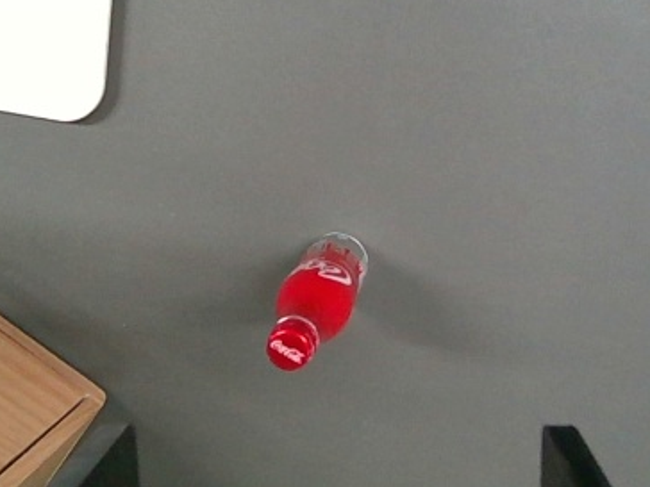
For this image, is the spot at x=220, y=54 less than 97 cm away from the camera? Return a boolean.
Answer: True
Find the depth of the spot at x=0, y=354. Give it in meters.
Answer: 0.614
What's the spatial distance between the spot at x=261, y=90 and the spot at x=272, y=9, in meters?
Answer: 0.065
